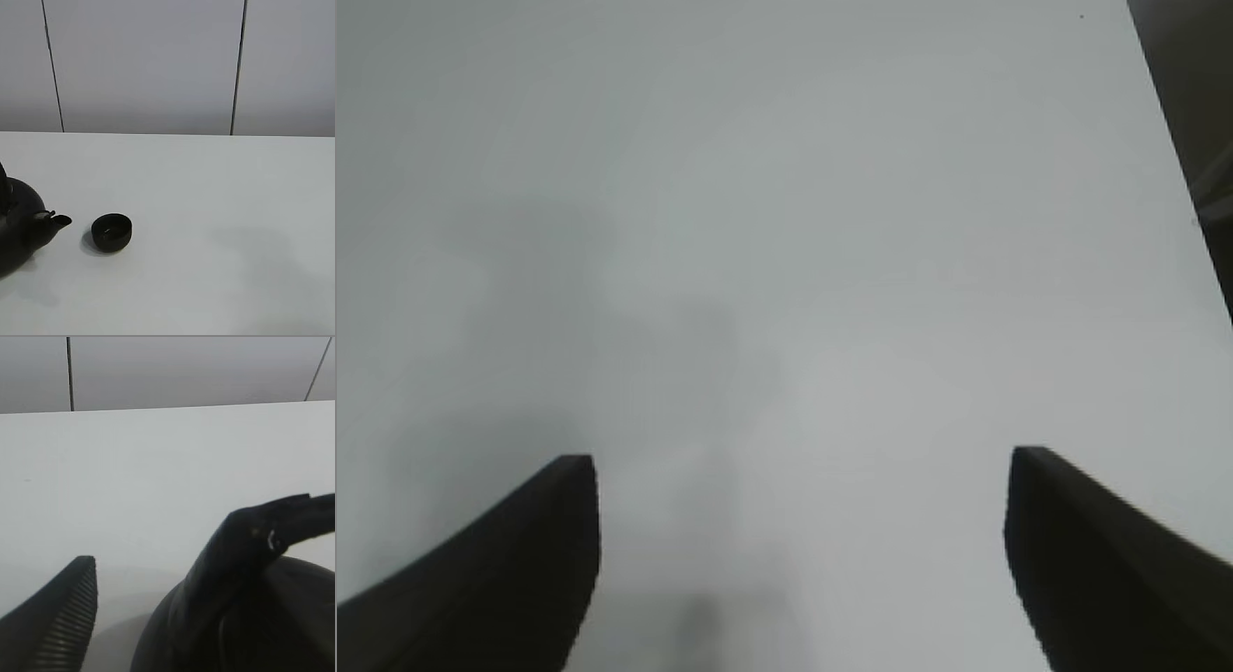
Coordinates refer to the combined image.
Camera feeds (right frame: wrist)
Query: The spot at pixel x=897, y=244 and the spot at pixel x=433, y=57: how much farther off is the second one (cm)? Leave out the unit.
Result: 6.6
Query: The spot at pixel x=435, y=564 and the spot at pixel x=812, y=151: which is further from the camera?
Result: spot at pixel x=812, y=151
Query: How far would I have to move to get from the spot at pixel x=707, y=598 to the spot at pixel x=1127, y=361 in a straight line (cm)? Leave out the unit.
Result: 22.3
